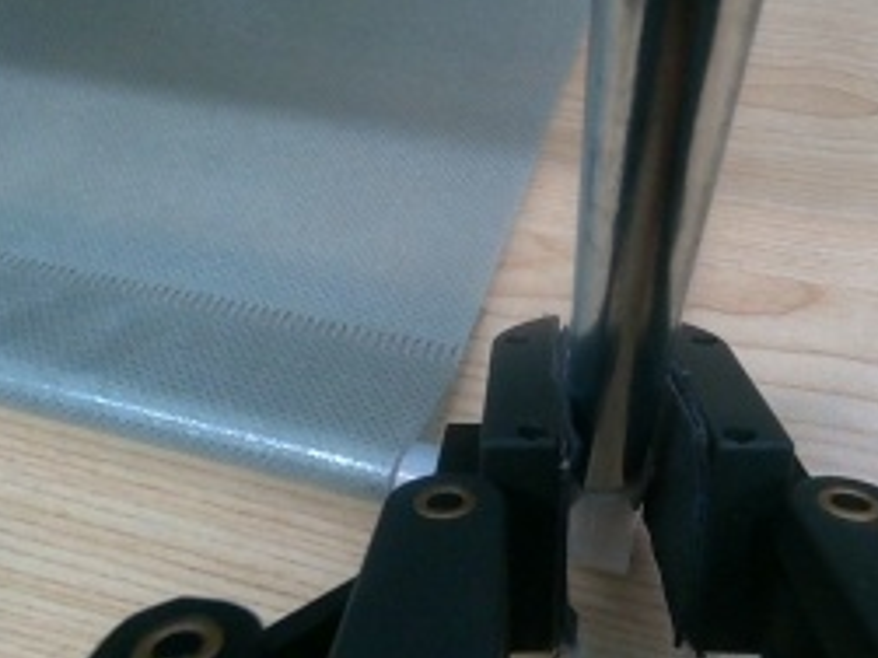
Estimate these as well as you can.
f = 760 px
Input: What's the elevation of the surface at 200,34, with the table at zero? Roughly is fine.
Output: 0 cm.
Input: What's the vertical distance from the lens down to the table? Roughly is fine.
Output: 11 cm.
